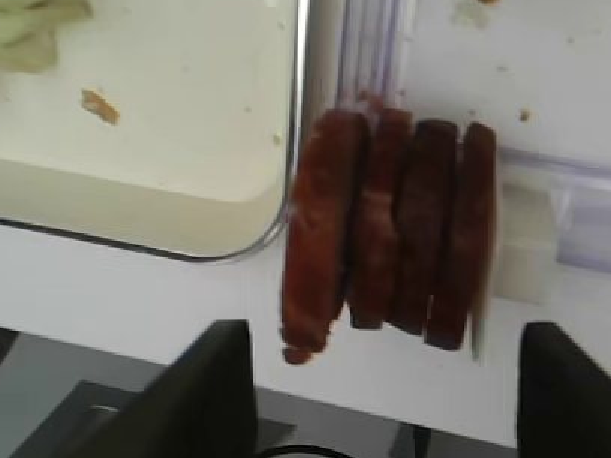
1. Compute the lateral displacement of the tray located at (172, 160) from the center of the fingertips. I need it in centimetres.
left 6.9 centimetres
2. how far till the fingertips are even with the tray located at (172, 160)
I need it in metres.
0.126 metres
